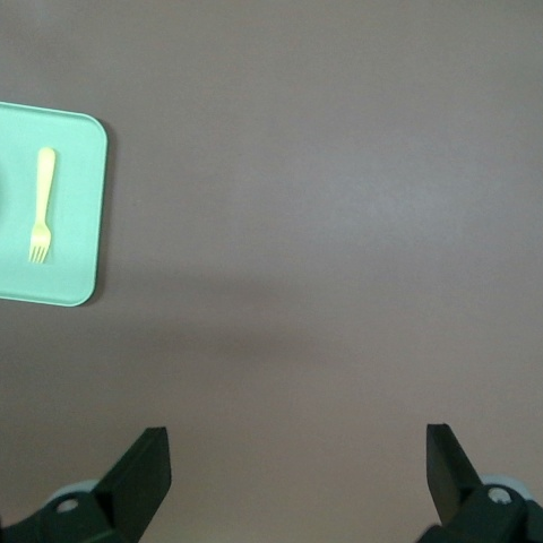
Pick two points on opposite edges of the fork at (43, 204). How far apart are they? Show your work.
Actual size ≈ 16.1 cm
Endpoints: (38, 263), (49, 147)
Size in the image = √((49 - 38)² + (263 - 147)²) = 117 px
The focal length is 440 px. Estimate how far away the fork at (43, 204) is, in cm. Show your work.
Distance from the camera = focal length × actual size / size in the image = 440 × 16.1 / 117 = 60.5 cm
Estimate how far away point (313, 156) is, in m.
0.61
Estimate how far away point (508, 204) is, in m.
0.62
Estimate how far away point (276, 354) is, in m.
0.64
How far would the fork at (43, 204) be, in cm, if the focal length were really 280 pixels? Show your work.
Distance from the camera = focal length × actual size / size in the image = 280 × 16.1 / 117 = 38.5 cm
